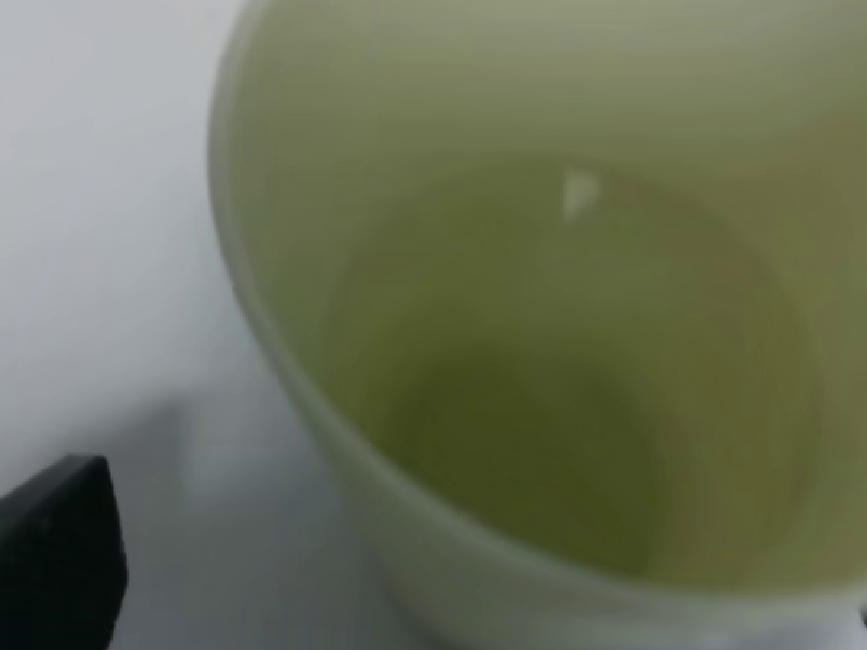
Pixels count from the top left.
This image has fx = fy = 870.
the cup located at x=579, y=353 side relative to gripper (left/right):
Right.
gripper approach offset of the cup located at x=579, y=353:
5cm.
